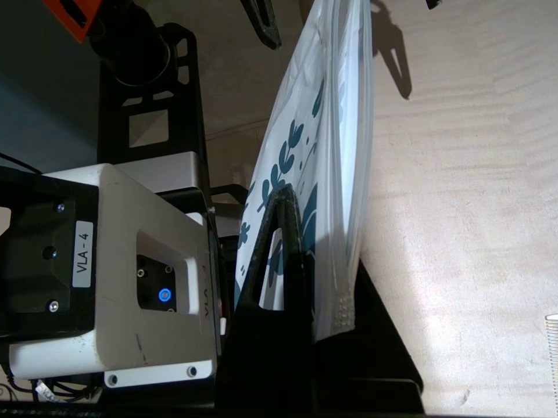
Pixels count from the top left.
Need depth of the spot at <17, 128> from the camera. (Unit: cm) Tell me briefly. It's roughly 100.0 centimetres from the lens.
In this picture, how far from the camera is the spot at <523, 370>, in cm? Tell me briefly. That's 25.0 centimetres.
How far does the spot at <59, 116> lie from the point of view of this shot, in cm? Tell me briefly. That's 99.0 centimetres.
